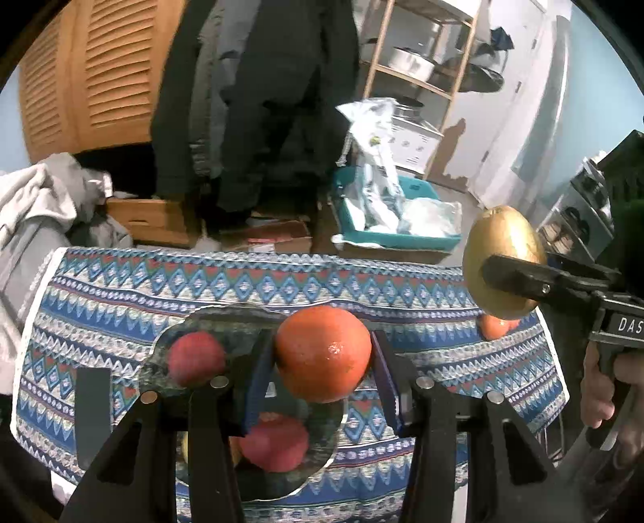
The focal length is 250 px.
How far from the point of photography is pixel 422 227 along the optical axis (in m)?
0.613

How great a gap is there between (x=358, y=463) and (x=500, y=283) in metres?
0.245

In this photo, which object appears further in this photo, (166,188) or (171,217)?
(171,217)

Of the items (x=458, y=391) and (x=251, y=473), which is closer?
(x=251, y=473)

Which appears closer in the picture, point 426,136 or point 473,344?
point 473,344

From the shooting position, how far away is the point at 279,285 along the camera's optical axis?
37.9cm

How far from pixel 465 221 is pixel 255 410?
5.680 ft

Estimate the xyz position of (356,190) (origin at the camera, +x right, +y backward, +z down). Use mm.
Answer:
(91, -594, -204)

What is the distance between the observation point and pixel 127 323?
0.916ft

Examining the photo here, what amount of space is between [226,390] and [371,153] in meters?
0.535

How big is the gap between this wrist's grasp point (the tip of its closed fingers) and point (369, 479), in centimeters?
22.3

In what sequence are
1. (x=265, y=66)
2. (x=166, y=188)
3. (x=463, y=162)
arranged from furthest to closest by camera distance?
(x=463, y=162) → (x=166, y=188) → (x=265, y=66)

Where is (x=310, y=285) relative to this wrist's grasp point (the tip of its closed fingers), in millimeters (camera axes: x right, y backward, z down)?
(-16, -257, -13)

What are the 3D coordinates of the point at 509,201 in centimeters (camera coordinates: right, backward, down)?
(139.1, -137.3, -51.4)

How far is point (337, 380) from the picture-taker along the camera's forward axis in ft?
0.311

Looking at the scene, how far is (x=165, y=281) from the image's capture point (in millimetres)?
333

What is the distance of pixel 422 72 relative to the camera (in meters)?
0.540

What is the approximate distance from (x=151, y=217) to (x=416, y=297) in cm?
81.5

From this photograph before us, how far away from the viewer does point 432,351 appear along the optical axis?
0.370 metres

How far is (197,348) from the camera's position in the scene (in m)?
0.244

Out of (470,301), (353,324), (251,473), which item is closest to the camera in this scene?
(353,324)

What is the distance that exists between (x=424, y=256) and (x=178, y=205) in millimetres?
742

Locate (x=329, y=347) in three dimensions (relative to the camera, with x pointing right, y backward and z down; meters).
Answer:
(0.004, -0.096, 0.031)

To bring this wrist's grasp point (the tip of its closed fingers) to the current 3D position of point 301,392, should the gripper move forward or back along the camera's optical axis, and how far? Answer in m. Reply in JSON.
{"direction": "back", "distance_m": 0.032}

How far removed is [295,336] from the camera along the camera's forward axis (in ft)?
0.332

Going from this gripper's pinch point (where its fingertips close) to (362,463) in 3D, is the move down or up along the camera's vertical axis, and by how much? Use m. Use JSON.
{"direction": "down", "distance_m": 0.185}

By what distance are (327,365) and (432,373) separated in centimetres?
32.8
